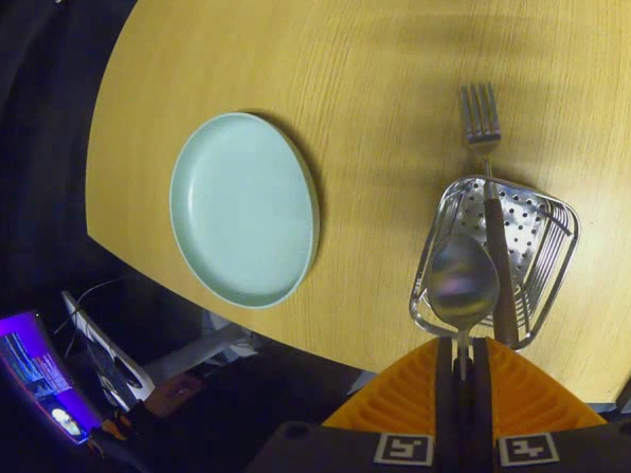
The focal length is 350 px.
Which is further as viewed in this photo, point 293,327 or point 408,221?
point 293,327

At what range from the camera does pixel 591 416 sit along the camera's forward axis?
0.061 m

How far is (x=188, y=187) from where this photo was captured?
390 mm

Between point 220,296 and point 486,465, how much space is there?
14.18 inches

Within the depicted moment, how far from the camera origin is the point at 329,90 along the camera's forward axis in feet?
0.954

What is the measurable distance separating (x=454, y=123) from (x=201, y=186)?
0.286 metres

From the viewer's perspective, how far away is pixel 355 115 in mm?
281

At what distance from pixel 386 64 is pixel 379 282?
217 mm

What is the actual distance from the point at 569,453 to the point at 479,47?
0.295 m

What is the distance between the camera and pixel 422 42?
238 mm

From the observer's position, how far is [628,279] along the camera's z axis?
0.610ft

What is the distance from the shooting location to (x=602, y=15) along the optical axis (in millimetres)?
149

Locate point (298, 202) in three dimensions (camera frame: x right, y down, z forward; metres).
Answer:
(-0.017, -0.035, 0.325)

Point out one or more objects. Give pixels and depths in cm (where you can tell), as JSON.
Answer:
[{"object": "metal spoon", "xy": [462, 283]}, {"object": "fork", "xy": [488, 173], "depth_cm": 22.1}, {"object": "wire cutlery holder", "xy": [538, 237]}, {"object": "pale blue plate", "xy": [241, 207], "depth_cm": 36.7}]

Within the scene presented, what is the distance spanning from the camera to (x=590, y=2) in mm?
152

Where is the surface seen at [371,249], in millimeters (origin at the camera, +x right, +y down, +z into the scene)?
(48, 12, 298)

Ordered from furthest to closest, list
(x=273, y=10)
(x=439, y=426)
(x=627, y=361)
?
(x=273, y=10)
(x=627, y=361)
(x=439, y=426)

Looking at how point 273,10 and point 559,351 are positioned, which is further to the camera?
point 273,10
